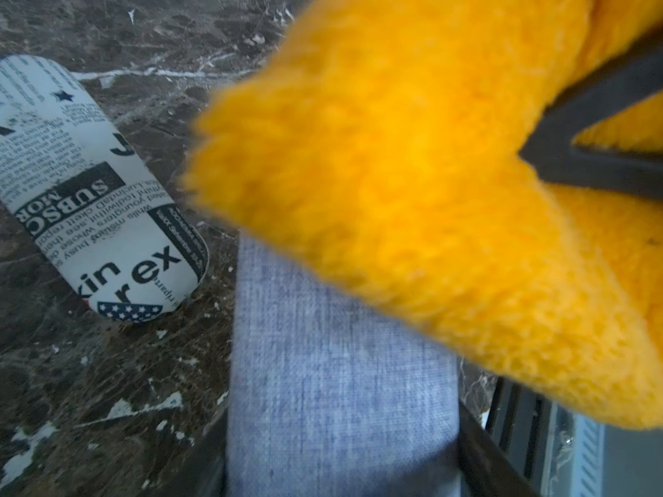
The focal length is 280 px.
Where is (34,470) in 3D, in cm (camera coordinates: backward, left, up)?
(-12.6, 12.8, -9.0)

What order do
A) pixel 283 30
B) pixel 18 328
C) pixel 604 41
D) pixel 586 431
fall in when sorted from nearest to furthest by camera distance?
pixel 604 41
pixel 18 328
pixel 586 431
pixel 283 30

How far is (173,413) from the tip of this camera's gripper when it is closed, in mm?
108

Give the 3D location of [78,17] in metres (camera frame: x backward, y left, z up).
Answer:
(-0.221, 0.193, 0.166)

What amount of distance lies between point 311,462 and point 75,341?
152 mm

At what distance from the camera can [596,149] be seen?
0.072 m

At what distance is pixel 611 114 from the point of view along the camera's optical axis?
0.210 feet

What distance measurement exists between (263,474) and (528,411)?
28.6 cm

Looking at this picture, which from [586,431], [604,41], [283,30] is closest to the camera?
[604,41]

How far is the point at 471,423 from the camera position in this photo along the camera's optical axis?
0.071 meters

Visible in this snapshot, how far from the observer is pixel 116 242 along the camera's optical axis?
140 mm

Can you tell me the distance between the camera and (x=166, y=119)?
217 mm

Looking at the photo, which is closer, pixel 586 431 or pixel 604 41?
pixel 604 41

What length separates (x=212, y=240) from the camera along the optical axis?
19.5cm

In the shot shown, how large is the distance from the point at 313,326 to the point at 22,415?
6.17 inches

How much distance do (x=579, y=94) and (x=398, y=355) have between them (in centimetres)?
7.2

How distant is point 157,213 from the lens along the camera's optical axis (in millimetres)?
151

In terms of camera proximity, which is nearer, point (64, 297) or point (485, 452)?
point (485, 452)

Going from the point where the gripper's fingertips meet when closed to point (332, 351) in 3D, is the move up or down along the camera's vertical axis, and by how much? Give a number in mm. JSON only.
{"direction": "up", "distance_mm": 27}

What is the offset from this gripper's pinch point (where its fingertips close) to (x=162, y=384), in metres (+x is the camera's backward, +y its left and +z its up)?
(-0.059, 0.095, -0.018)

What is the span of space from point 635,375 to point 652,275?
0.106ft

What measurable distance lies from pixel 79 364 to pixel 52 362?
11 mm

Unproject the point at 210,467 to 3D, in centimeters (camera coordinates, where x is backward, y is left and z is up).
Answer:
(-6.5, 2.7, -4.7)

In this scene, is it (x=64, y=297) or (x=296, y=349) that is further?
(x=64, y=297)

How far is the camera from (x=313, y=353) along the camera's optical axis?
66mm

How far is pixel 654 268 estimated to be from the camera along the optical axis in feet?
0.241

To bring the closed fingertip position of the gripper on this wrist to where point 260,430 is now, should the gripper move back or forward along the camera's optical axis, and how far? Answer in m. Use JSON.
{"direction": "back", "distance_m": 0.033}
